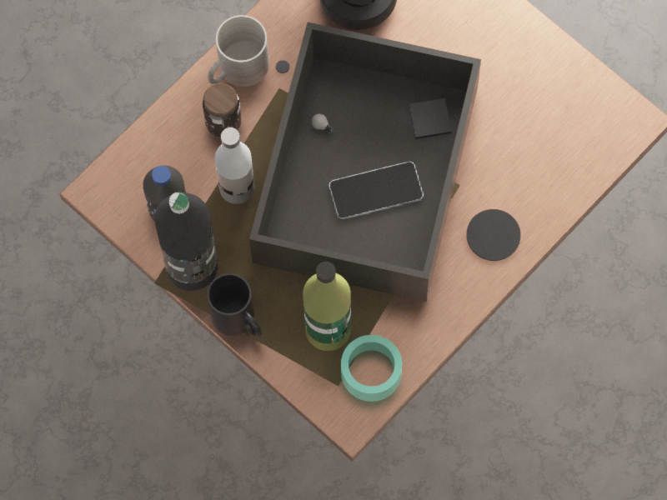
- Give the depth of the jar located at (x=221, y=108) relative to the camera. Answer in feet.
- 13.1 feet.
- Say the depth of the point at (x=438, y=50). Answer in feet.
- 13.1 feet.
- Is the point at (x=403, y=288) more remote from the camera than the point at (x=128, y=279)? Yes or no?
- No.
- Compute the depth of the bottle located at (x=234, y=168) in camera coordinates. Answer in feet.
- 12.8 feet.
- Give the depth of the mug located at (x=232, y=306) relative to the camera. Answer in feet.
- 13.0 feet.
- What distance separates the point at (x=418, y=95) from the camera (feet)?
- 13.4 feet.
- the camera and the point at (x=398, y=217) less than 20 feet apart? Yes or no?
- Yes.
- The point at (x=478, y=181): more than 6 feet from the lens or not? Yes or no?
- Yes.
